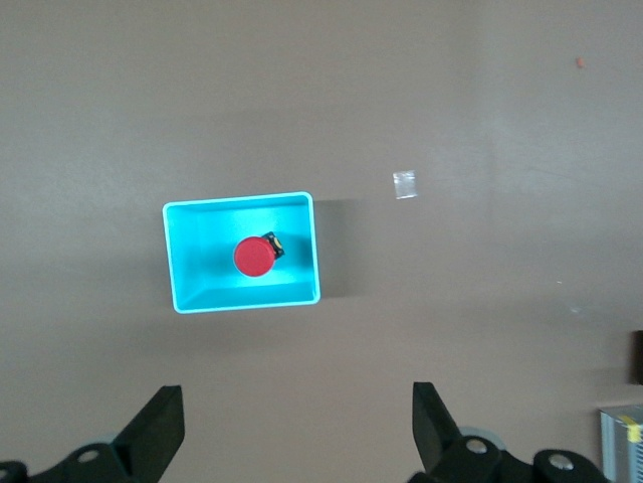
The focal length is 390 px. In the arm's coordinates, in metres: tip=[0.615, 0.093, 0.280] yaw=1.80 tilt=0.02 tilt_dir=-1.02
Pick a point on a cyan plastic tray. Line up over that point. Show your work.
Cyan plastic tray: at (206, 228)
Where the gripper would land: (319, 289)
Error right in the picture ≈ -0.128 m
Error up in the picture ≈ 0.057 m
Picture right, in the arm's axes = (cos(yaw), sin(yaw)) = (cos(1.80), sin(1.80)) = (-0.227, 0.974)
Picture up, in the arm's axes = (-sin(yaw), cos(yaw)) = (-0.974, -0.227)
Move = error right * picture right + error up * picture up = -0.128 * (-0.227, 0.974) + 0.057 * (-0.974, -0.227) = (-0.026, -0.138) m
Goal = tip + move = (0.615, 0.093) + (-0.026, -0.138) = (0.589, -0.045) m
Distance to move = sqrt((-0.026)^2 + (-0.138)^2) = 0.140 m
Already lined up (within 0.02 m)? 0.140 >= 0.02, so no
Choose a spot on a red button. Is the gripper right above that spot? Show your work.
Red button: at (255, 252)
Where the gripper would land: (319, 289)
Error right in the picture ≈ -0.058 m
Error up in the picture ≈ 0.037 m
Picture right, in the arm's axes = (cos(yaw), sin(yaw)) = (cos(1.80), sin(1.80)) = (-0.227, 0.974)
Picture up, in the arm's axes = (-sin(yaw), cos(yaw)) = (-0.974, -0.227)
Move = error right * picture right + error up * picture up = -0.058 * (-0.227, 0.974) + 0.037 * (-0.974, -0.227) = (-0.023, -0.065) m
Goal = tip + move = (0.615, 0.093) + (-0.023, -0.065) = (0.592, 0.028) m
Distance to move = sqrt((-0.023)^2 + (-0.065)^2) = 0.069 m
Lined up (within 0.02 m)? 0.069 >= 0.02, so no
